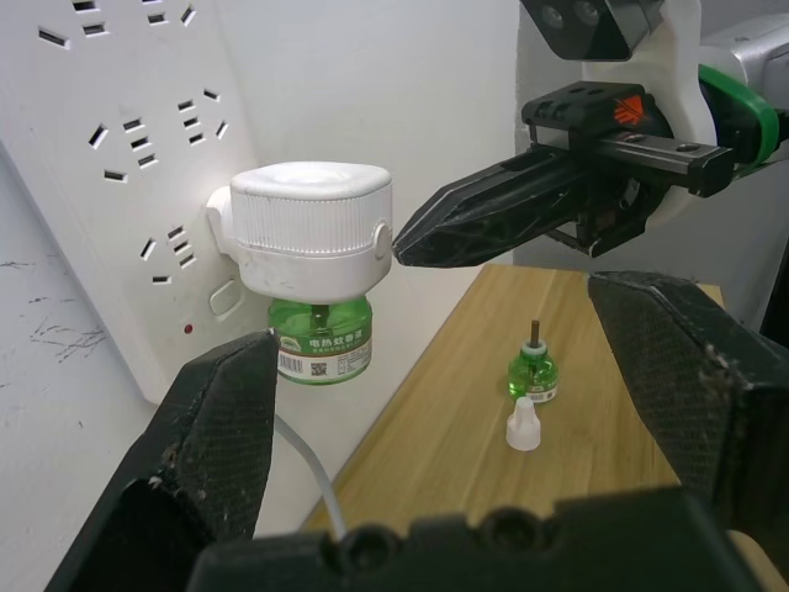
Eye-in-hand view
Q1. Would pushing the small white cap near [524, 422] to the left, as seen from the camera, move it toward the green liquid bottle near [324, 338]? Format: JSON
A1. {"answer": "yes"}

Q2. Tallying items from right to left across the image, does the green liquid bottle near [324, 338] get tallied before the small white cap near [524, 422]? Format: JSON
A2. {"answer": "no"}

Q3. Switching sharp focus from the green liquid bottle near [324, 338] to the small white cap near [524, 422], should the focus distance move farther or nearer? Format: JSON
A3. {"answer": "farther"}

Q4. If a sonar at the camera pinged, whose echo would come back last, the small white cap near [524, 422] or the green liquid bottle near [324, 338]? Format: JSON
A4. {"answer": "the small white cap"}

